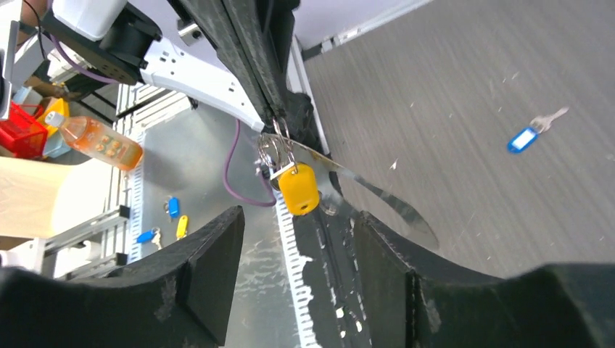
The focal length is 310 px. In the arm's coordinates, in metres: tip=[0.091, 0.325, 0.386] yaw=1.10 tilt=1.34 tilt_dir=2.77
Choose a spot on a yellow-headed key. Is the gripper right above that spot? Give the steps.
Yellow-headed key: pixel (297, 179)
Spot straight below the gripper: (395, 290)
Error right in the picture: about -0.006 m
Error up in the picture: about 0.027 m
Picture right, in the arm's axes = (cos(yaw), sin(yaw)) = (cos(1.10), sin(1.10)) = (0.454, 0.891)
Picture up, in the arm's axes = (-sin(yaw), cos(yaw)) = (-0.891, 0.454)
Move = error right * picture right + error up * picture up = -0.006 * (0.454, 0.891) + 0.027 * (-0.891, 0.454) = (-0.027, 0.007) m
New position = tip + move = (0.091, 0.325) + (-0.027, 0.007) = (0.064, 0.332) m
Distance to move = sqrt((-0.027)^2 + 0.007^2) = 0.028 m
Lined up (within 0.02 m)? 0.028 >= 0.02, so no
